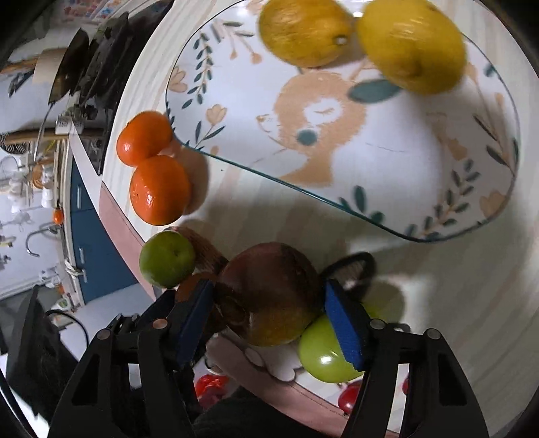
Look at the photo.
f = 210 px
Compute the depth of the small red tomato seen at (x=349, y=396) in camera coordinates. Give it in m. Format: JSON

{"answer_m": 0.13}

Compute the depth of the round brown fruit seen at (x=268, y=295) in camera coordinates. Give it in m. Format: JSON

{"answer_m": 0.10}

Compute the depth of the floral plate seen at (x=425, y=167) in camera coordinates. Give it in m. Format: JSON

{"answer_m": 0.09}

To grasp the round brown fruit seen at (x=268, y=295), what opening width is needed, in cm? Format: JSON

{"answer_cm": 6}

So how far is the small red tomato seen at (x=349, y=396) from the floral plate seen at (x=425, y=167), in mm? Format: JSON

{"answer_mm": 189}

